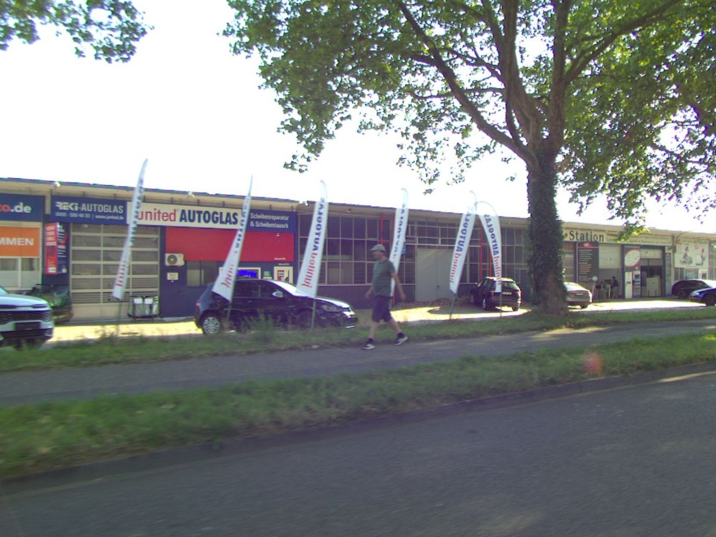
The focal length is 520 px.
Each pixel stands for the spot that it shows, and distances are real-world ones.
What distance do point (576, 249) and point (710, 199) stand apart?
19.1m

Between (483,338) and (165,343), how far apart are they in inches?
217

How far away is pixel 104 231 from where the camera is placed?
26368mm

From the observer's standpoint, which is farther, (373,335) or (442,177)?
(442,177)

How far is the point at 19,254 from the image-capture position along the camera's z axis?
2001cm

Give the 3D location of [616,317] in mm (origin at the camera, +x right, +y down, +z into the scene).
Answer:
(6450, 1193, 13209)

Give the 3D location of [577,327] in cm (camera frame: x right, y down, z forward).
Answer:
(482, 123, 1159)

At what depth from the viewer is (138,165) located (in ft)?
31.5

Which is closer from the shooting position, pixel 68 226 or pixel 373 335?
pixel 373 335

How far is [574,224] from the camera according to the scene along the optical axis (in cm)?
3763

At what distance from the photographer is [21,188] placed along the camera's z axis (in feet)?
65.2

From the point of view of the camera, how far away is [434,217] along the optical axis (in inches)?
1217

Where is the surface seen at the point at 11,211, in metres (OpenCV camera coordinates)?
(-13.21, -2.08, 19.79)

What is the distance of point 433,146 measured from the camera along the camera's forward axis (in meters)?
18.9

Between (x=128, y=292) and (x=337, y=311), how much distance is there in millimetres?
14166

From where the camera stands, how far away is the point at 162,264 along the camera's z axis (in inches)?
898

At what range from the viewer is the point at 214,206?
23837 mm

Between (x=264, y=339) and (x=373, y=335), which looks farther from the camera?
(x=373, y=335)

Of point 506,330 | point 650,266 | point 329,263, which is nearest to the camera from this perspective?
point 506,330

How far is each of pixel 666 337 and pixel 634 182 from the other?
1846 centimetres

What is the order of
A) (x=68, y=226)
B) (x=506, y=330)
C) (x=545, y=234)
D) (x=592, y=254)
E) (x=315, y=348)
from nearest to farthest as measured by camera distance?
1. (x=315, y=348)
2. (x=506, y=330)
3. (x=545, y=234)
4. (x=68, y=226)
5. (x=592, y=254)

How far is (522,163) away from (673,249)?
37.5m

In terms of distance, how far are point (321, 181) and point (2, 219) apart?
15.0 m
